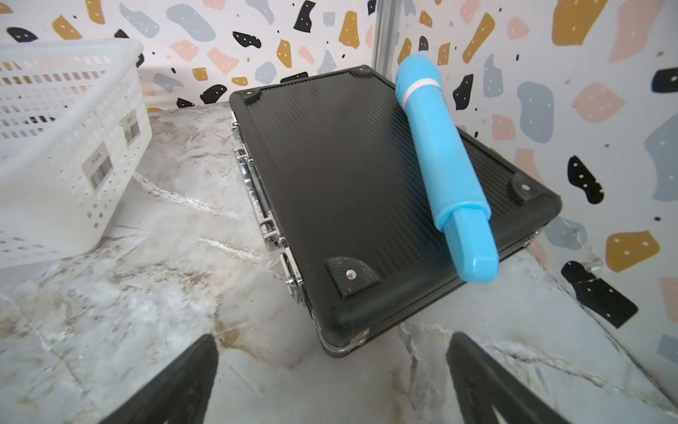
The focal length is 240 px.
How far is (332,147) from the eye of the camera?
0.718ft

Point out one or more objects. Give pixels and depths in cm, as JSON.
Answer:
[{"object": "black case", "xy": [349, 184], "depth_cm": 18.9}, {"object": "white basket", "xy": [66, 147], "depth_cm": 17.3}, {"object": "blue microphone", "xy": [447, 165], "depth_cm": 15.8}]

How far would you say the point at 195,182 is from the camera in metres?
0.281

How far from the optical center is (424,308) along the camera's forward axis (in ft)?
0.617

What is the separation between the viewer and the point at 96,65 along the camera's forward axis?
289mm

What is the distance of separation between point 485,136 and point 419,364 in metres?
0.270

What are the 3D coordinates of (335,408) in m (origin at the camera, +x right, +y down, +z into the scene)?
(0.001, 0.117, 0.150)

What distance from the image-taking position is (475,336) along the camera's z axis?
0.176 m

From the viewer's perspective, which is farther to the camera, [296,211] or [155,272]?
[155,272]

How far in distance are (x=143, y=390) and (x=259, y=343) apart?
0.116 metres

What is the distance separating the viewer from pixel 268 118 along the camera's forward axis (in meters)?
0.252

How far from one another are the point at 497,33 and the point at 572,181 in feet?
0.554

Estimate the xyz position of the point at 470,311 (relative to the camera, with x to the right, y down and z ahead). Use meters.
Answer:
(0.108, 0.074, 0.187)

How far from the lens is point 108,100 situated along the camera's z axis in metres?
0.222

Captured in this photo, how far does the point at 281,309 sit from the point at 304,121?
0.172 meters

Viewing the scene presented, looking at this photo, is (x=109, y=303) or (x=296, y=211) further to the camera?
(x=109, y=303)

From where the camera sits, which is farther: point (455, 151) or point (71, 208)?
point (71, 208)

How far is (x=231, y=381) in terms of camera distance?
159mm
